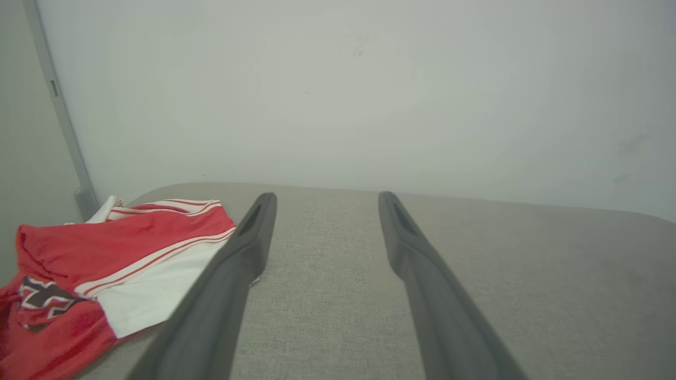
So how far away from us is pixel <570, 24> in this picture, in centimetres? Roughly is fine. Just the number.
52
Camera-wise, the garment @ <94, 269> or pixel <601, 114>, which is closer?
garment @ <94, 269>
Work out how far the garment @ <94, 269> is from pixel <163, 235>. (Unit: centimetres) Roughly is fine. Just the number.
8
